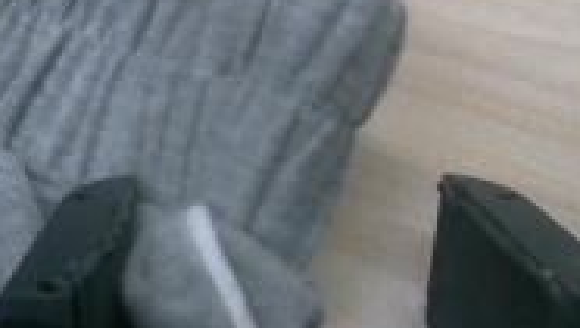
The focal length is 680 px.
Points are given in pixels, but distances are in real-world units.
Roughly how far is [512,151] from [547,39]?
0.087ft

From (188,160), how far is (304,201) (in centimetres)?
1.9

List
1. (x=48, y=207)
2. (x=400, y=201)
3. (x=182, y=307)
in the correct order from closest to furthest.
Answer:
(x=182, y=307)
(x=48, y=207)
(x=400, y=201)

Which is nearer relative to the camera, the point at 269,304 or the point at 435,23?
the point at 269,304

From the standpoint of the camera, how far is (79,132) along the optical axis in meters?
0.11

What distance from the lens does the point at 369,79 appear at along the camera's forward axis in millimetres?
104

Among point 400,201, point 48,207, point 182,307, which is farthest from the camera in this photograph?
point 400,201

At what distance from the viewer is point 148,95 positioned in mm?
111

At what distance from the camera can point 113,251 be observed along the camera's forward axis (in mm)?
82

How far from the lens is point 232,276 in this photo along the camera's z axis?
0.09 m

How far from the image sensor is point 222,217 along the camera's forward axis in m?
0.10

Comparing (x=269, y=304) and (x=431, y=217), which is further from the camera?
(x=431, y=217)

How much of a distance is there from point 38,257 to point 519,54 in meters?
0.10

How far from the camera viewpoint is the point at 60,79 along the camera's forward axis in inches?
4.65

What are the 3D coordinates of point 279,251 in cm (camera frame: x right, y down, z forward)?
(-0.2, 1.3, 9.8)

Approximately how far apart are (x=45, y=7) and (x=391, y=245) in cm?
7.8

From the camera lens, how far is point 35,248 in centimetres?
7.8

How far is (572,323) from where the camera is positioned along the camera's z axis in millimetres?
69

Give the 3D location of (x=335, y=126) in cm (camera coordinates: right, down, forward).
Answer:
(0.6, -0.5, 10.2)

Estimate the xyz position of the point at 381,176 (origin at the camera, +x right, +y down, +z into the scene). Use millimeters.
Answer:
(17, 2, 129)

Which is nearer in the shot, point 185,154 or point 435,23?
point 185,154

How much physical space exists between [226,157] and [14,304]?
0.04m
